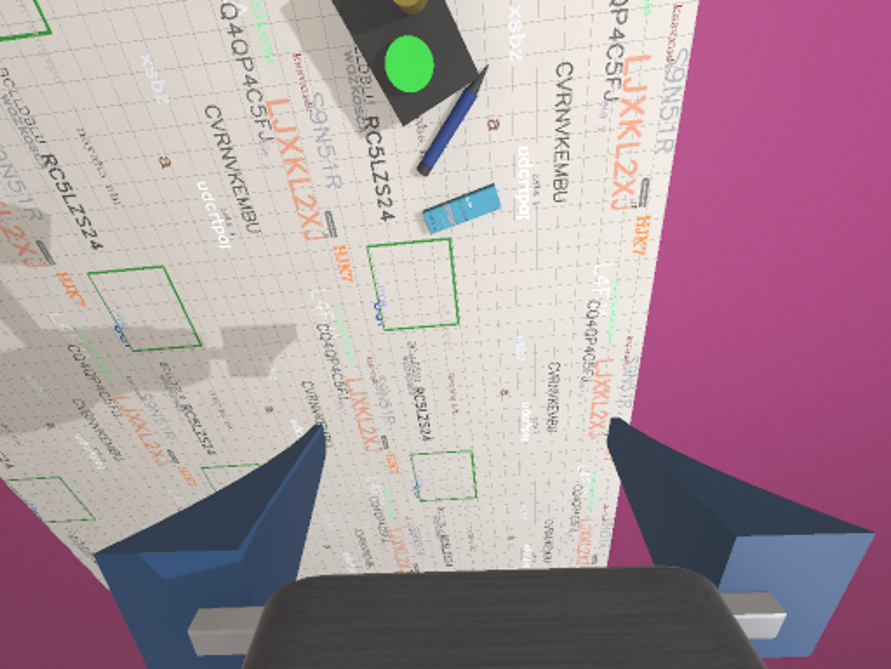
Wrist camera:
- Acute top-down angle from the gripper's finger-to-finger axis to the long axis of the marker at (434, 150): 55 deg
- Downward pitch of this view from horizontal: 58 deg
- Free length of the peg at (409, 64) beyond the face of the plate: 1.2 cm
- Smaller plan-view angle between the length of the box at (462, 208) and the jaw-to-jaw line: 21 deg
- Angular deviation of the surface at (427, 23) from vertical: 90 deg
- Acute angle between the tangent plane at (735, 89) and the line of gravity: 90 deg
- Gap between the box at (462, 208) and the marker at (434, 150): 2.6 cm
